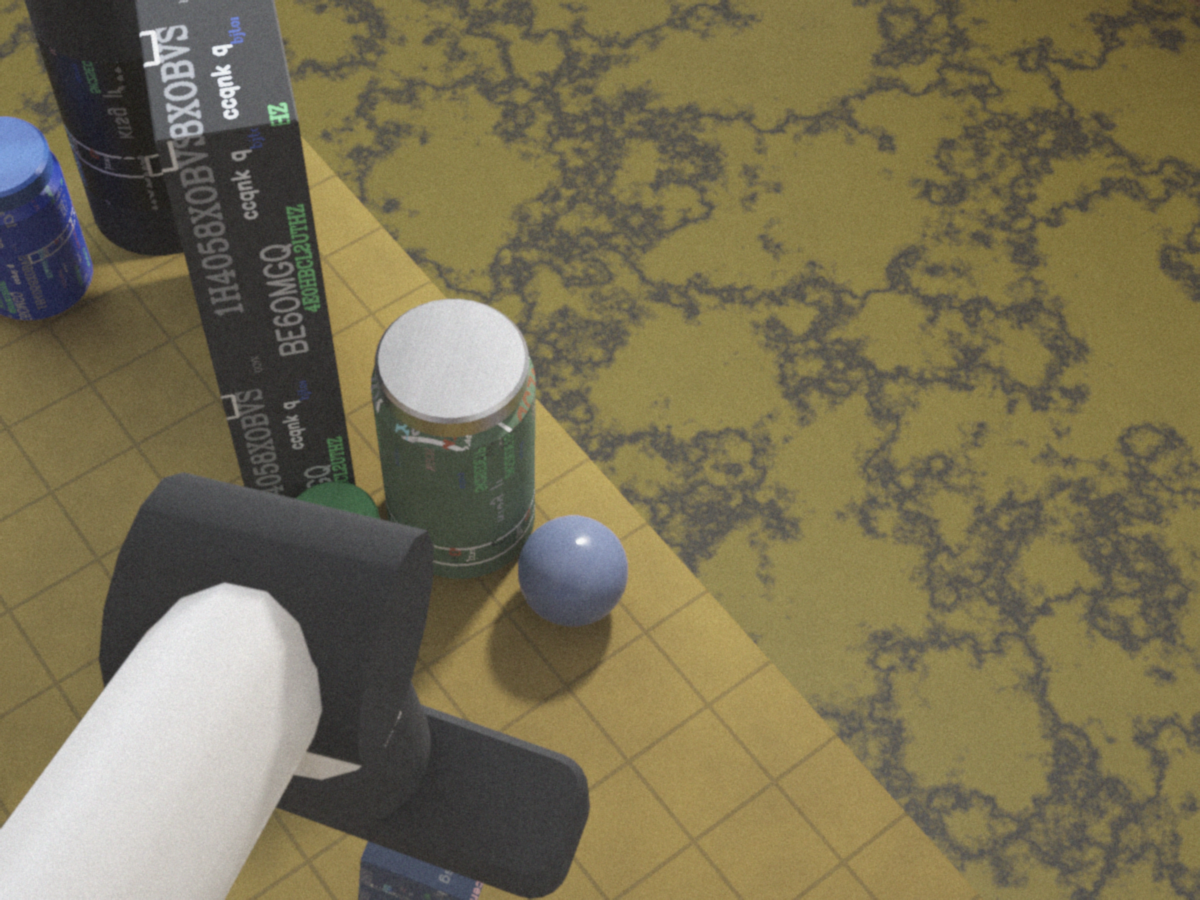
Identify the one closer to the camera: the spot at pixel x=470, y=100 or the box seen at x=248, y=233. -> box seen at x=248, y=233
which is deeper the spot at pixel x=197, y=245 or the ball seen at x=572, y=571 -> ball seen at x=572, y=571
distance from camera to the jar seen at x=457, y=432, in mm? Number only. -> 802
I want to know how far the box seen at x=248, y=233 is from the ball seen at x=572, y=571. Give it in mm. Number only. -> 243
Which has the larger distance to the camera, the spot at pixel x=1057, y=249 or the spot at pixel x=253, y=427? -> spot at pixel x=1057, y=249
